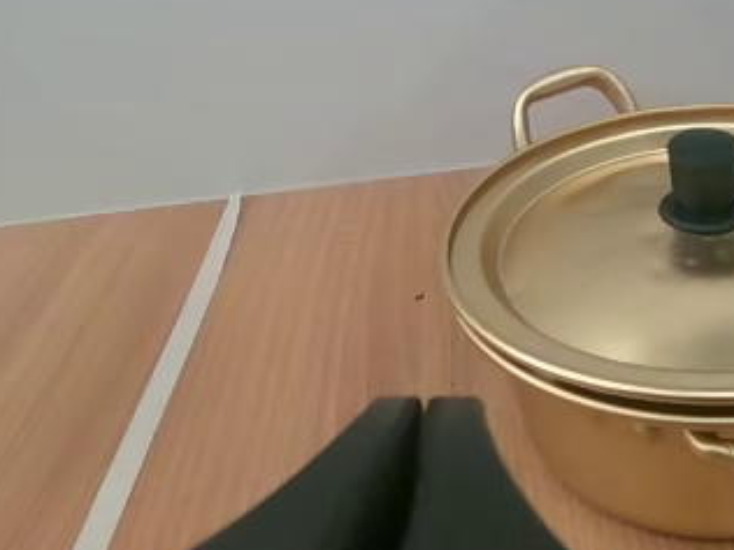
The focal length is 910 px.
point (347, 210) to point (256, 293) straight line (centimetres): 7.7
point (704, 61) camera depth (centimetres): 44.8
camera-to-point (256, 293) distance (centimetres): 43.5
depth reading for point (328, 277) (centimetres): 43.4
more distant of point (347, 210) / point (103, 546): point (347, 210)
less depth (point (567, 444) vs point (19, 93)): point (567, 444)
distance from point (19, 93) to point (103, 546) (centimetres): 27.3
